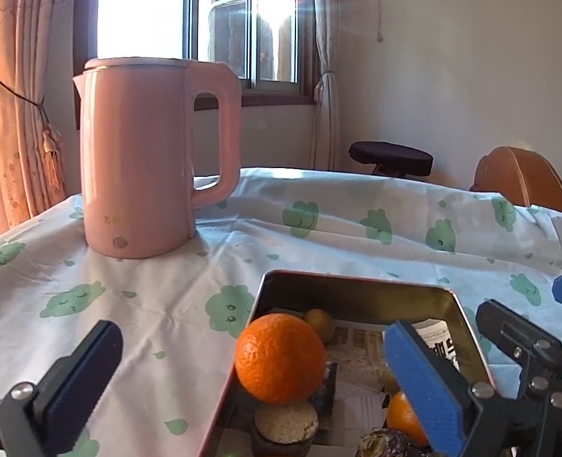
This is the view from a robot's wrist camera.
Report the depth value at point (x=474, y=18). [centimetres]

Somewhere near 169.5 centimetres.

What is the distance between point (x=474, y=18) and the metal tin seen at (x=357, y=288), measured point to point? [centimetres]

roughly 264.9 centimetres

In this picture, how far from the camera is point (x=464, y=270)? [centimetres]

33.3 centimetres.

